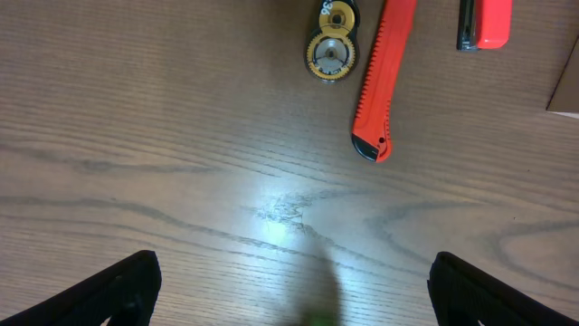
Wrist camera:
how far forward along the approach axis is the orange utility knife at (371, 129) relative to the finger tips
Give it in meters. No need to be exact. 0.17 m
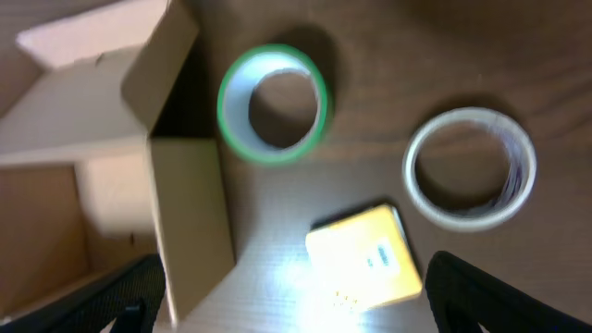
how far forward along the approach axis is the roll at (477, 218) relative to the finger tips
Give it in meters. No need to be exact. 0.12 m
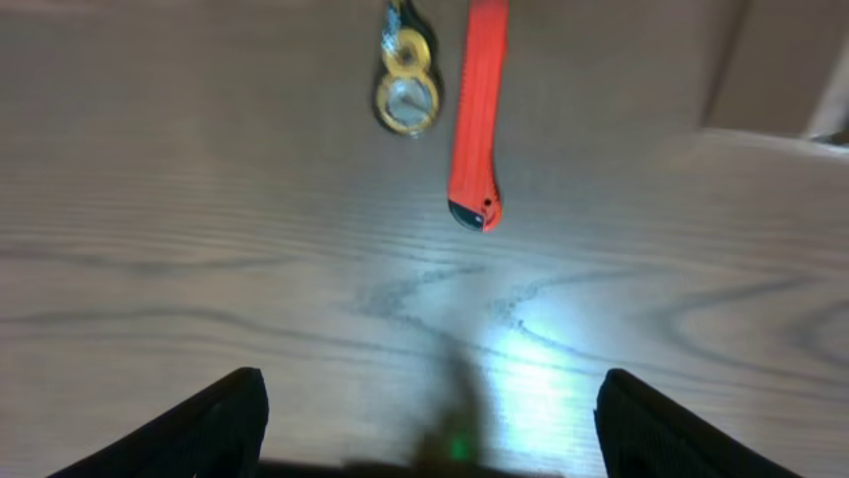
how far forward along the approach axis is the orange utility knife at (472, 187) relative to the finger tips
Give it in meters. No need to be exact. 0.20 m
